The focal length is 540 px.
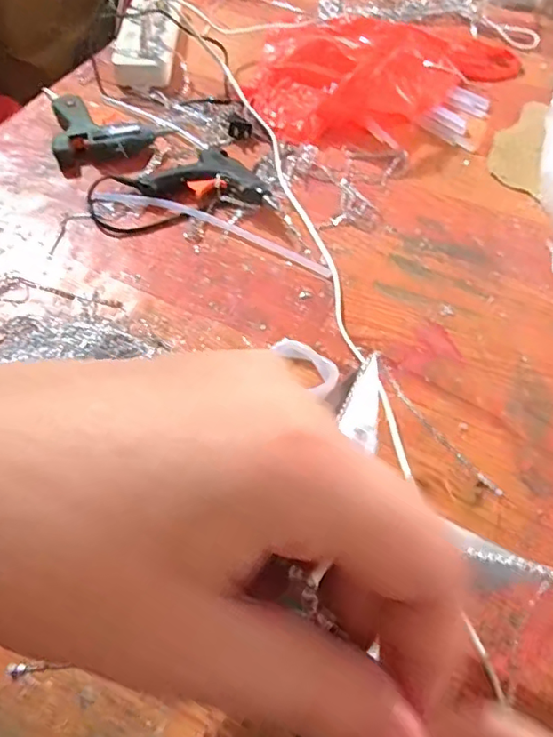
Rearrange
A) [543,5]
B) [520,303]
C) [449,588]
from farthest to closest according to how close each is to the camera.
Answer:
[543,5] > [520,303] > [449,588]

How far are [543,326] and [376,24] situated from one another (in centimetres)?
53.5

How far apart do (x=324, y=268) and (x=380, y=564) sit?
0.443 m

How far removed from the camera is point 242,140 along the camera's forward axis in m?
0.636

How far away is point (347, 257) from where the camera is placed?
0.536 m

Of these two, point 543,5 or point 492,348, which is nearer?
point 492,348

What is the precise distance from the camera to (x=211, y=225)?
0.555 meters

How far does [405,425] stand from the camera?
16.92 inches

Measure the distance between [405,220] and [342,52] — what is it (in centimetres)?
29.3

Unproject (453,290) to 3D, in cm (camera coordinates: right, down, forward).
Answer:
(16.6, -7.5, 51.7)

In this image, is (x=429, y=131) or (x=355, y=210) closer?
(x=355, y=210)

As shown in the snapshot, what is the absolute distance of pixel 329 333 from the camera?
0.482 meters

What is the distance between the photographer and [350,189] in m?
0.593

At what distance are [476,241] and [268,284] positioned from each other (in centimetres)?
22.1

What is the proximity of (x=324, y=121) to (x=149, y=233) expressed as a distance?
25.5cm

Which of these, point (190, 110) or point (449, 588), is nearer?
point (449, 588)

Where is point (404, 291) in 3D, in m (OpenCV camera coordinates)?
(0.120, -0.074, 0.514)

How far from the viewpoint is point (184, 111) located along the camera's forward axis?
2.168 feet

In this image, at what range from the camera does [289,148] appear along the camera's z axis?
2.046 ft

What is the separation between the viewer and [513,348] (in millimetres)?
482

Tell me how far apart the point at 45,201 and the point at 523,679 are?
0.590 meters

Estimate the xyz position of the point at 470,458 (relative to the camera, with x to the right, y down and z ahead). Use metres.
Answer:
(0.145, 0.066, 0.421)

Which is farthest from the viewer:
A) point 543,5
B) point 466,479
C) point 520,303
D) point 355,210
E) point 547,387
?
point 543,5
